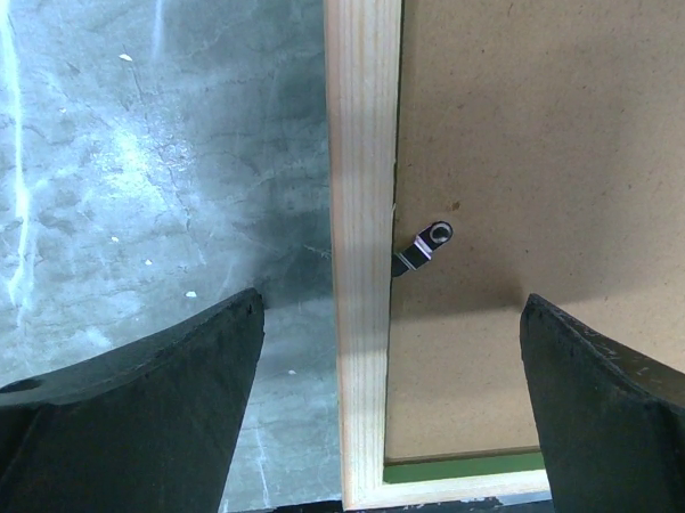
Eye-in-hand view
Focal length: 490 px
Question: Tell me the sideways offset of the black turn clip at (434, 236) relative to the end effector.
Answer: That's 0.5 in right.

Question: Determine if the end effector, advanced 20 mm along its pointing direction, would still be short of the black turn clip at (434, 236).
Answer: no

